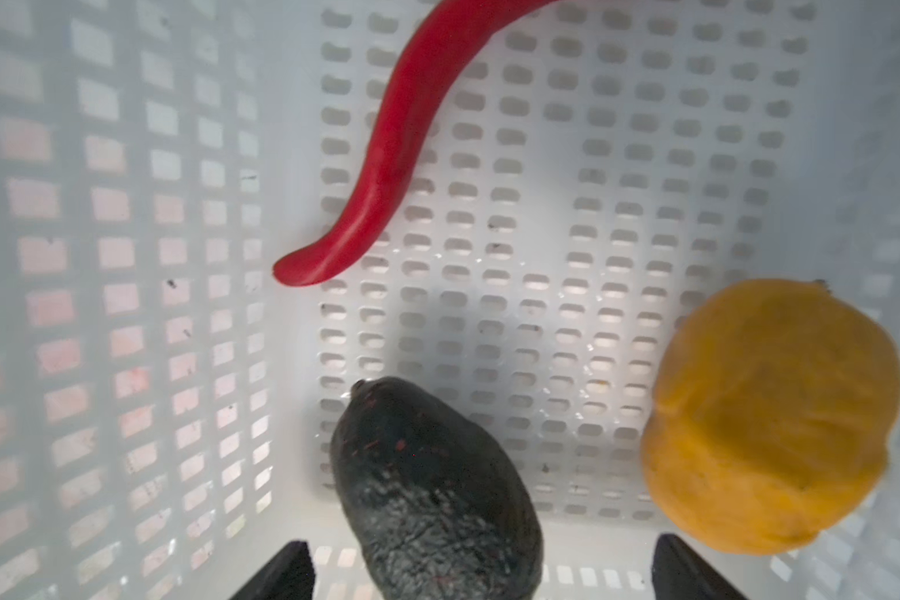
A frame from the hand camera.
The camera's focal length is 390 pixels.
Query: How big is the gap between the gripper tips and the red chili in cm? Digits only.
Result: 14.4
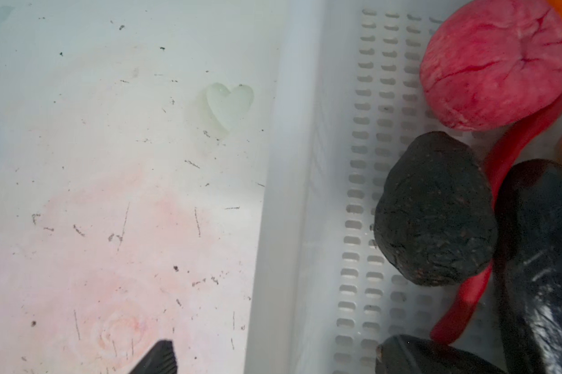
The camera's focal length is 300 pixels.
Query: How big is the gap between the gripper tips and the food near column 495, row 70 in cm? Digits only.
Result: 15.5
